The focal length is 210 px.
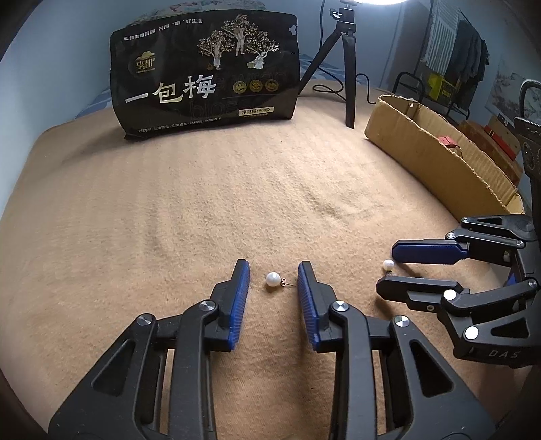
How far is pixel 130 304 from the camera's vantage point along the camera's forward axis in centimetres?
10.1

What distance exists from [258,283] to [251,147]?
14.7 centimetres

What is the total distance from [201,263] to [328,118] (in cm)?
27.4

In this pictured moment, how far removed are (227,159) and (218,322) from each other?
15.9 cm

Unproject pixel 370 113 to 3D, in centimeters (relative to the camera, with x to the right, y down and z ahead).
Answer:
(19.6, -19.9, 34.5)

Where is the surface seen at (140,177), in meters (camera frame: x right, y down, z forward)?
(-0.127, -0.035, 0.172)

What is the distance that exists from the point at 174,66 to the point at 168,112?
59 mm

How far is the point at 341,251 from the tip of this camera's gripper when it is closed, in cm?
5.2

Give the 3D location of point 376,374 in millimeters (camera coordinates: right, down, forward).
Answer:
(64, 98, 87)

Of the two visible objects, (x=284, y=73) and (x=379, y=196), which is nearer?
(x=379, y=196)

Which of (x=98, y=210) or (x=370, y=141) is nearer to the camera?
(x=98, y=210)

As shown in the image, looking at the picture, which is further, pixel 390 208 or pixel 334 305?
pixel 390 208

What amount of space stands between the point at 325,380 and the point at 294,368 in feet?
0.066

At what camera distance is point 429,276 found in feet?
0.426

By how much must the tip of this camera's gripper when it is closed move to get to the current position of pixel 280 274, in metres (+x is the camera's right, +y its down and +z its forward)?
(0.006, 0.003, -0.003)

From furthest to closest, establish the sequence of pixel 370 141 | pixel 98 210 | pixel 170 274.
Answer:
pixel 370 141 → pixel 98 210 → pixel 170 274

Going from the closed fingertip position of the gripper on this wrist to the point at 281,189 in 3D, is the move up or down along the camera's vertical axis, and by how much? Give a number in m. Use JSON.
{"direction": "up", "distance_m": 0.056}

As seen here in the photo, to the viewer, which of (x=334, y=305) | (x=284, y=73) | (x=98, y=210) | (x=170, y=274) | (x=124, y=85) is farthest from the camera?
(x=284, y=73)

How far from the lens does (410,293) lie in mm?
94

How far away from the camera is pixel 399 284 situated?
10.1 cm

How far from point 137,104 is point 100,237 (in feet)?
0.531

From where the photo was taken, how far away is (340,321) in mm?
68

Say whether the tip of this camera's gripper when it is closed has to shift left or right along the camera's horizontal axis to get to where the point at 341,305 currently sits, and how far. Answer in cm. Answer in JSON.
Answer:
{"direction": "right", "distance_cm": 2.9}

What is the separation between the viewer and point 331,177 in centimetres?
19.3

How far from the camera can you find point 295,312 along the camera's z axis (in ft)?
0.369

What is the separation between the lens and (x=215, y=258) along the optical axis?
0.130 metres

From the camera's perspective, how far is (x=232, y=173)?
0.603ft
